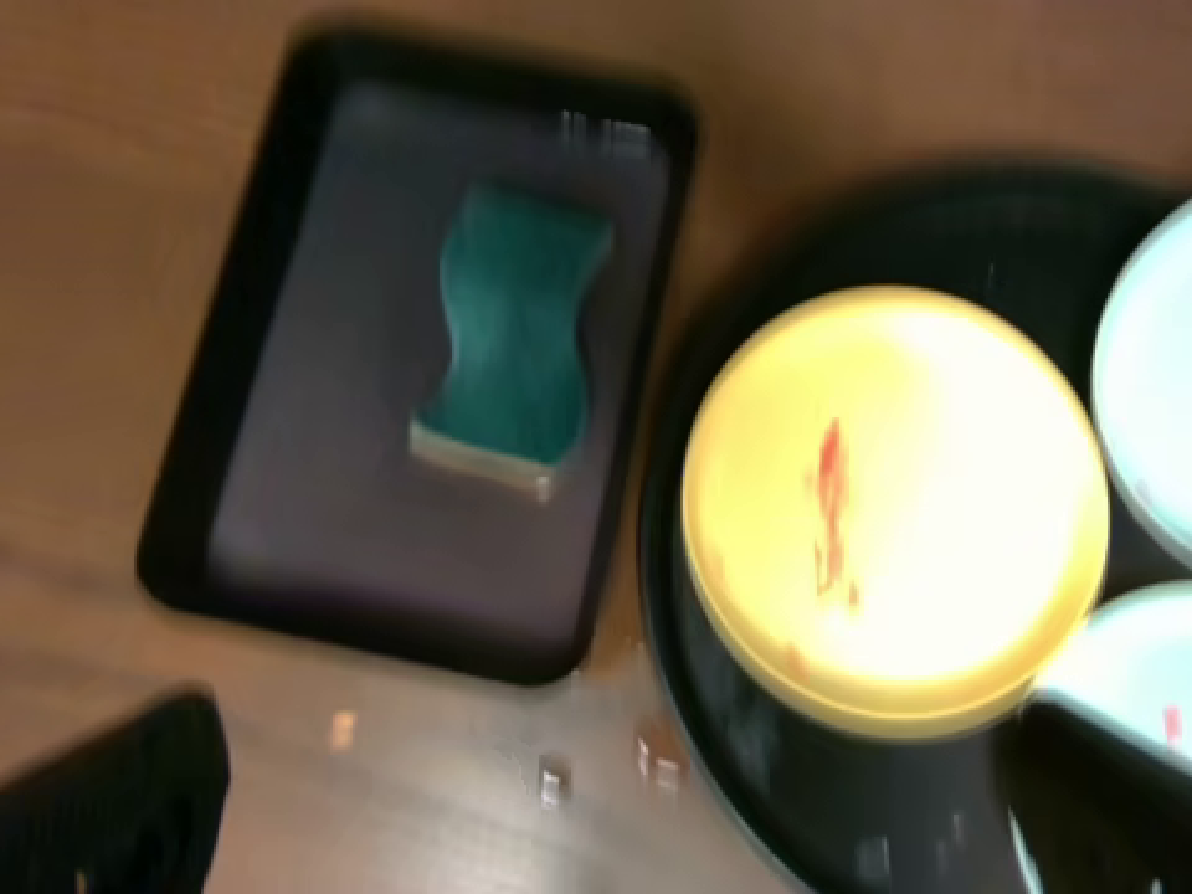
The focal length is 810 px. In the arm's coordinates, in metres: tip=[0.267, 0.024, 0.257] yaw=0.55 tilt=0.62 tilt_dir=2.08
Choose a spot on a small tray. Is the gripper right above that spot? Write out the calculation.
Small tray: pixel (321, 537)
Where the gripper would land: (594, 619)
Error right in the picture: about -0.123 m
Error up in the picture: about 0.034 m
Picture right, in the arm's axes = (cos(yaw), sin(yaw)) = (cos(0.55), sin(0.55)) = (0.853, 0.523)
Picture up, in the arm's axes = (-sin(yaw), cos(yaw)) = (-0.523, 0.853)
Move = error right * picture right + error up * picture up = -0.123 * (0.853, 0.523) + 0.034 * (-0.523, 0.853) = (-0.123, -0.035) m
Target = tip + move = (0.267, 0.024) + (-0.123, -0.035) = (0.144, -0.011) m
Distance to move = sqrt((-0.123)^2 + (-0.035)^2) = 0.128 m
Lined up (within 0.02 m)? 0.128 >= 0.02, so no
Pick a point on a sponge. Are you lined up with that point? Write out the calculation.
Sponge: pixel (497, 430)
Where the gripper would land: (594, 619)
Error right in the picture: about -0.042 m
Error up in the picture: about 0.079 m
Picture right, in the arm's axes = (cos(yaw), sin(yaw)) = (cos(0.55), sin(0.55)) = (0.853, 0.523)
Picture up, in the arm's axes = (-sin(yaw), cos(yaw)) = (-0.523, 0.853)
Move = error right * picture right + error up * picture up = -0.042 * (0.853, 0.523) + 0.079 * (-0.523, 0.853) = (-0.077, 0.045) m
Target = tip + move = (0.267, 0.024) + (-0.077, 0.045) = (0.190, 0.069) m
Distance to move = sqrt((-0.077)^2 + 0.045^2) = 0.089 m
Lined up (within 0.02 m)? 0.089 >= 0.02, so no
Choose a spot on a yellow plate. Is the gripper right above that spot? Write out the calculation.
Yellow plate: pixel (895, 485)
Where the gripper would land: (594, 619)
Error right in the picture: about 0.135 m
Error up in the picture: about 0.060 m
Picture right, in the arm's axes = (cos(yaw), sin(yaw)) = (cos(0.55), sin(0.55)) = (0.853, 0.523)
Picture up, in the arm's axes = (-sin(yaw), cos(yaw)) = (-0.523, 0.853)
Move = error right * picture right + error up * picture up = 0.135 * (0.853, 0.523) + 0.060 * (-0.523, 0.853) = (0.084, 0.122) m
Target = tip + move = (0.267, 0.024) + (0.084, 0.122) = (0.351, 0.146) m
Distance to move = sqrt(0.084^2 + 0.122^2) = 0.148 m
Lined up (within 0.02 m)? 0.148 >= 0.02, so no
